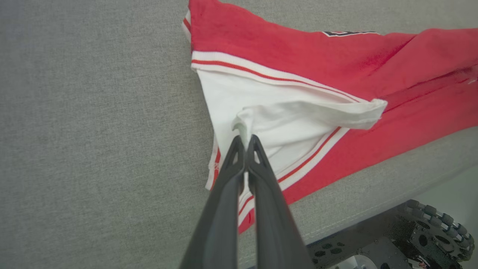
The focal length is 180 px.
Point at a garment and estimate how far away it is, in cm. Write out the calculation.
Position in the image: (339, 75)
Edge pixels: (317, 189), (334, 31)
Size in pixels = sqrt((334 - 317)^2 + (189 - 31)^2) = 159 px
True size ≈ 17.5 cm
Distance from the camera = focal length * true size / size in pixels = 180 * 17.5 / 159 = 19.8 cm
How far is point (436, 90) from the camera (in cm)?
22.5
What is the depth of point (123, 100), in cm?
16.3
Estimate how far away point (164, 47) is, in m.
0.18
